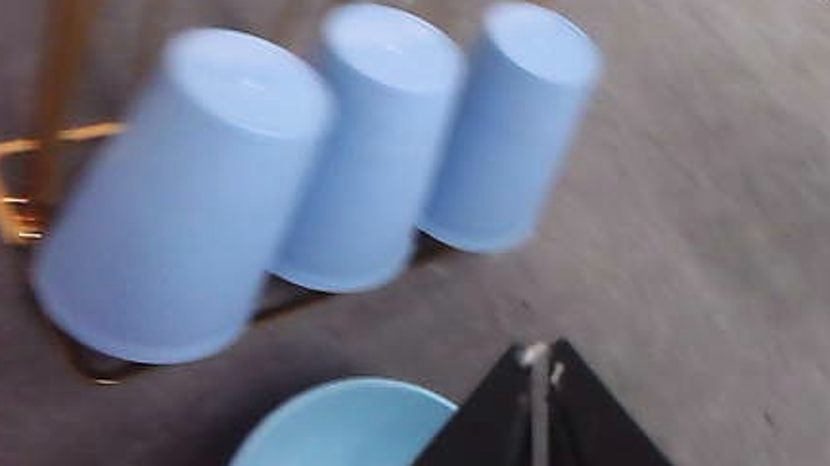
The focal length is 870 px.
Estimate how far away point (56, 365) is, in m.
0.360
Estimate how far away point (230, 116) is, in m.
0.285
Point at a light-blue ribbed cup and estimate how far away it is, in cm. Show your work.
Position in the image: (152, 261)
Edge pixels: (101, 350), (287, 52)
Size in pixels = sqrt((287 - 101)^2 + (350 - 52)^2) = 351 px
Real size: about 12.7 cm
Distance from the camera = focal length * real size / size in pixels = 870 * 12.7 / 351 = 31.5 cm
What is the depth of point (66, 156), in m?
0.422
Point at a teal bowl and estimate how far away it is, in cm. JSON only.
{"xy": [330, 449], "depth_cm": 36.1}
